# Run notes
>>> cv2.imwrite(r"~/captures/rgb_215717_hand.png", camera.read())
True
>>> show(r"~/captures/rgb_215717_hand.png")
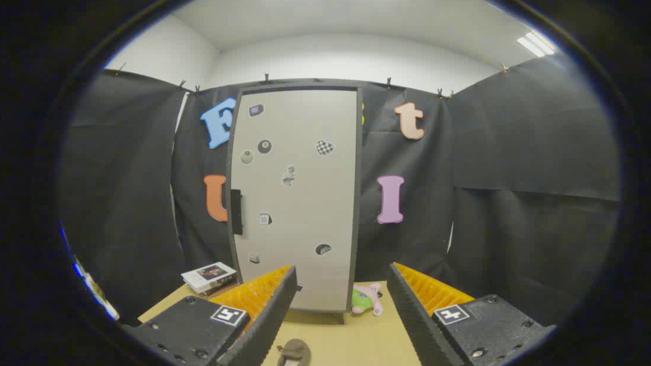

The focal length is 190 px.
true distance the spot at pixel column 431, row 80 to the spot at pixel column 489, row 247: 143.2 cm.
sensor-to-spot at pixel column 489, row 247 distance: 73.2 cm.
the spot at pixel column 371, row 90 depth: 118.0 cm.
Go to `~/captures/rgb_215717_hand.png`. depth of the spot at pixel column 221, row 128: 115.8 cm.
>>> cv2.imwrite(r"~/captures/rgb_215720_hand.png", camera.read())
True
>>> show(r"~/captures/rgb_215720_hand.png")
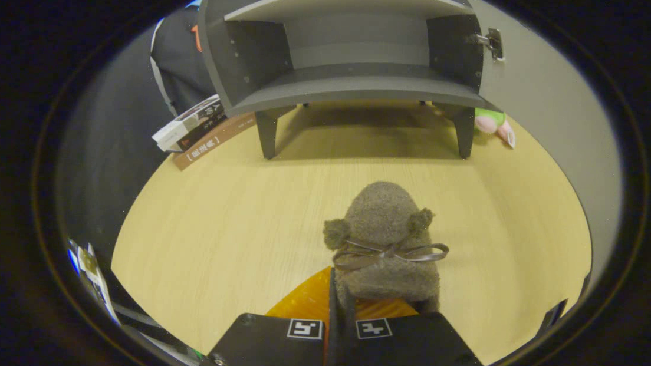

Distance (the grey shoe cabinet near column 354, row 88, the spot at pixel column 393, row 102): 32.1 cm.
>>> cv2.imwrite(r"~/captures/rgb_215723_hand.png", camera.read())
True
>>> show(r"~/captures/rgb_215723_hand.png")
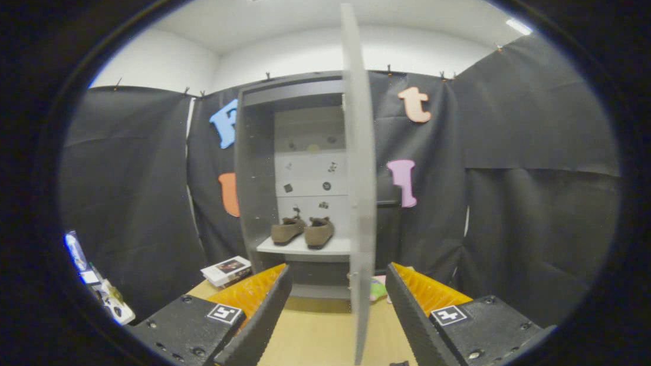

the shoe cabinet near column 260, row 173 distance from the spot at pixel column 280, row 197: 18.0 cm.
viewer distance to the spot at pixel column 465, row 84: 81.1 cm.
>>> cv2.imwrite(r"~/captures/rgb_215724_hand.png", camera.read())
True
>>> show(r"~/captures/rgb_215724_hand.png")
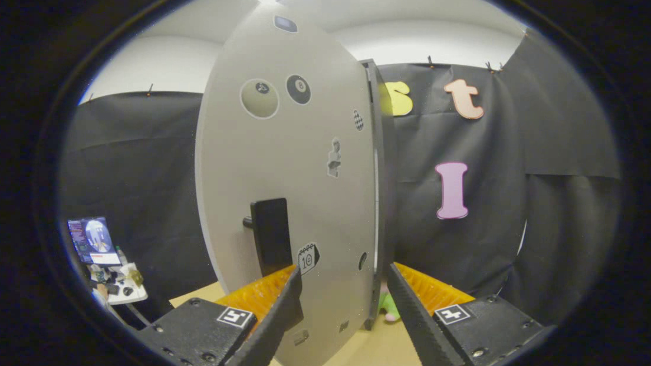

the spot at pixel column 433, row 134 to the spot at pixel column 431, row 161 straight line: 16.1 cm.
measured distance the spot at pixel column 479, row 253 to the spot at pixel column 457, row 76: 112.0 cm.
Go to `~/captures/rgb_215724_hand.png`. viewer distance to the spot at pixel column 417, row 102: 86.1 cm.
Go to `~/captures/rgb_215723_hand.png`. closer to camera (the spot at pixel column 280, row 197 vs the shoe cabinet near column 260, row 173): The shoe cabinet near column 260, row 173.
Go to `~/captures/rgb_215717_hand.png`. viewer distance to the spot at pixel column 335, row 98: 56.3 cm.
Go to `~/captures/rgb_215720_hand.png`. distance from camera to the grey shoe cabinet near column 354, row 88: 19.6 cm.
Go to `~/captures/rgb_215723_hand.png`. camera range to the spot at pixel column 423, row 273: 103.3 cm.
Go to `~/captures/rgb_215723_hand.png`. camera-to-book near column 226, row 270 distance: 75.1 cm.
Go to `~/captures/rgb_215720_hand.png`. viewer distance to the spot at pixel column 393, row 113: 40.6 cm.
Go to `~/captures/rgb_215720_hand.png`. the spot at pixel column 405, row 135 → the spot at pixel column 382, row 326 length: 35.4 cm.
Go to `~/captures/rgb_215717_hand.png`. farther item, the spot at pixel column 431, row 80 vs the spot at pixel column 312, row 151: The spot at pixel column 431, row 80.
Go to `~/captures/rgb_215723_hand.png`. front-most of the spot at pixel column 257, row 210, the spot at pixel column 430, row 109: The spot at pixel column 257, row 210.
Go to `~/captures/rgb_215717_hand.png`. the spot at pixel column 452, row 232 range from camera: 107.6 cm.
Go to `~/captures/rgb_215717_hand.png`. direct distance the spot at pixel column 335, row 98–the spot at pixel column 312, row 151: 21.2 cm.
